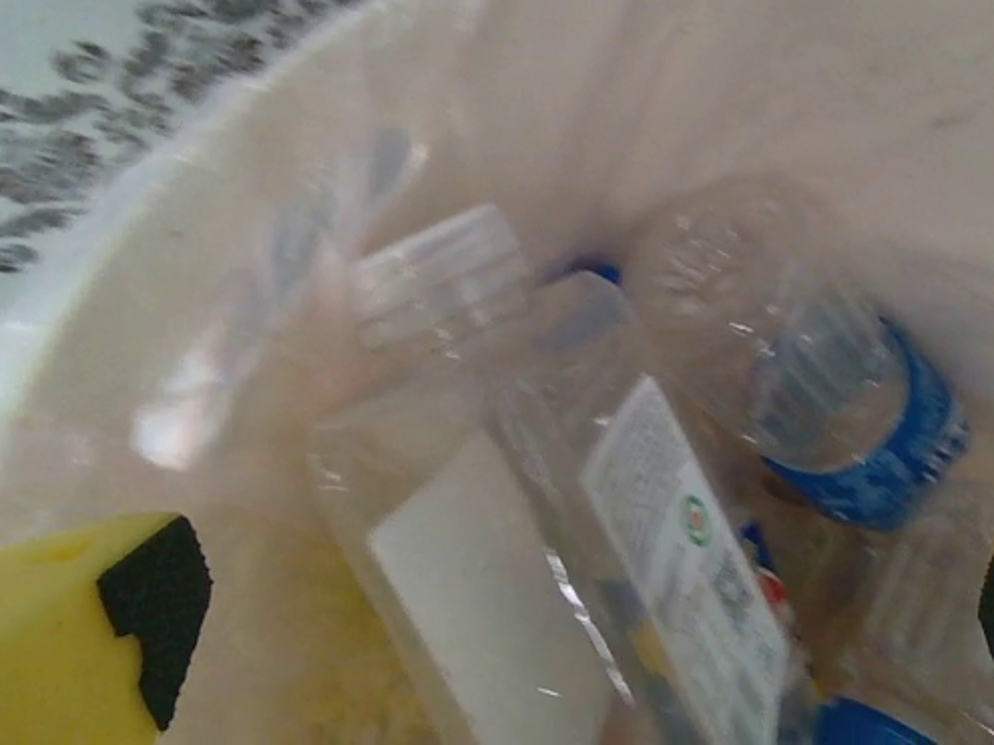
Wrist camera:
<question>If this photo were flipped top-to-bottom, on which side of centre would the white printed label @ (729,669) be: left or right?</question>
<answer>Right.</answer>
<question>Of right or left, which half of the picture contains the white printed label @ (729,669)?</question>
<answer>Right.</answer>
<question>To move the bottle @ (762,332) toward the frame edge it is already nearest, should the wrist yaw left or right?</question>
<answer>Left.</answer>
<question>Fill the blank with right or left so the sentence is incorrect for the camera view: 'The gripper is not to the ___ of the bottle @ (762,332).'</question>
<answer>Left.</answer>
